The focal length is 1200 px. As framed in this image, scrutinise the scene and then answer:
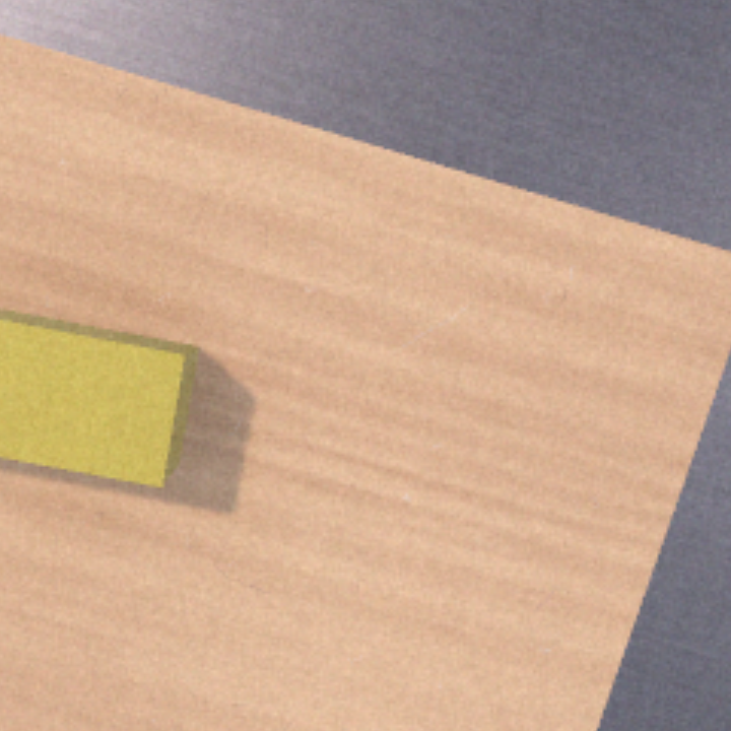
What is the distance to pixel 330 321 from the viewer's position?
315mm

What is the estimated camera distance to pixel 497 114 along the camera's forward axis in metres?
0.31

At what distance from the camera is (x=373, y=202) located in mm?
313

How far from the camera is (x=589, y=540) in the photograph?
0.32 meters

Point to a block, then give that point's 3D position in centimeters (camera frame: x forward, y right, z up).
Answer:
[44,391], at (27.6, -7.5, -0.6)
